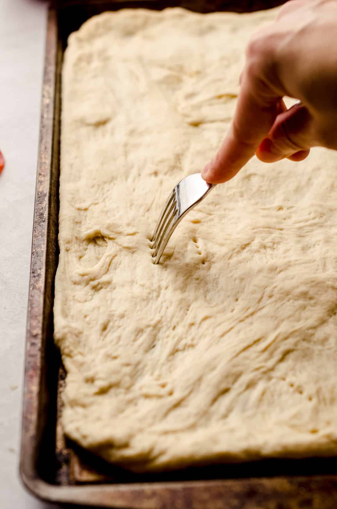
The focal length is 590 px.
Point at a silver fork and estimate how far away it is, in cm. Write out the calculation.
Pixel: (178, 209)
Edges: (154, 262), (200, 174)
Apparent size = sqrt((200 - 154)^2 + (262 - 174)^2) = 99 px
True size ≈ 6.3 cm
Depth = focal length * true size / apparent size = 590 * 6.3 / 99 = 37.5 cm
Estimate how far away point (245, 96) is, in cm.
31.2
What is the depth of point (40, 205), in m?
0.41
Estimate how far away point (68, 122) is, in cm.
47.4
